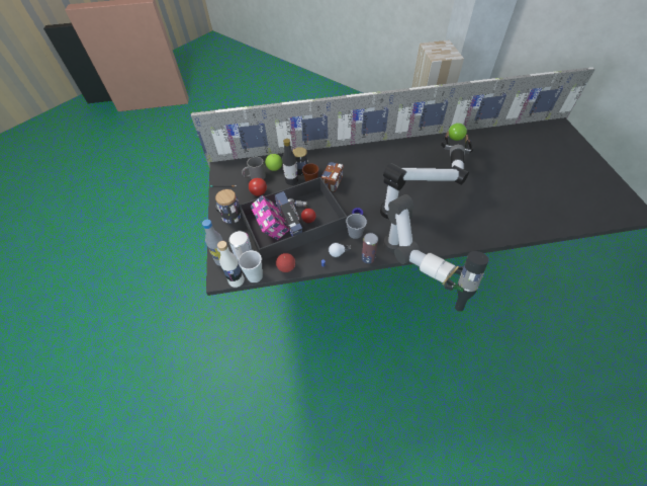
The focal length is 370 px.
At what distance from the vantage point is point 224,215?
5.115ft

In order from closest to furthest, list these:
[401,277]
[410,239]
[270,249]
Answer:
1. [410,239]
2. [270,249]
3. [401,277]

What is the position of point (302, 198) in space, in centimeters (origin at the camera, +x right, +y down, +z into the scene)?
(-9.4, -19.9, 167.9)

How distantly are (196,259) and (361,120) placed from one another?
1.494 metres

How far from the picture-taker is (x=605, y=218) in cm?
157.6

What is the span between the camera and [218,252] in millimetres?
1407

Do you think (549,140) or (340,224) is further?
(549,140)

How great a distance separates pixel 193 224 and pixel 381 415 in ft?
6.036

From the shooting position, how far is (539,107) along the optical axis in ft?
6.288

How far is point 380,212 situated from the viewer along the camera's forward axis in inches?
63.36

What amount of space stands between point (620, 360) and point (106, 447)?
2809 millimetres

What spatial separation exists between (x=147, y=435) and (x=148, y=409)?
13.1cm

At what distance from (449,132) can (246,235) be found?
1067 millimetres

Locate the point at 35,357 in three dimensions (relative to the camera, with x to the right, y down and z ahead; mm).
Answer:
(-1690, 674, 2183)

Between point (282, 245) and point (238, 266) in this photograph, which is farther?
point (282, 245)

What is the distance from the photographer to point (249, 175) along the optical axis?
174.7 centimetres

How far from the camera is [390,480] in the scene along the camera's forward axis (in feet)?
5.838

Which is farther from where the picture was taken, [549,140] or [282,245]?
[549,140]

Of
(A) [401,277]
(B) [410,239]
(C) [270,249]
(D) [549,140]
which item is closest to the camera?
(B) [410,239]

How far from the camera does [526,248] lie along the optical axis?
2569 mm

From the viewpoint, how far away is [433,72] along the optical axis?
2.272 metres

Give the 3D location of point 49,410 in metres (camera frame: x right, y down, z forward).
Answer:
(-1.481, 0.903, 2.005)

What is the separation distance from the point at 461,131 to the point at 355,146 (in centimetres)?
50.8
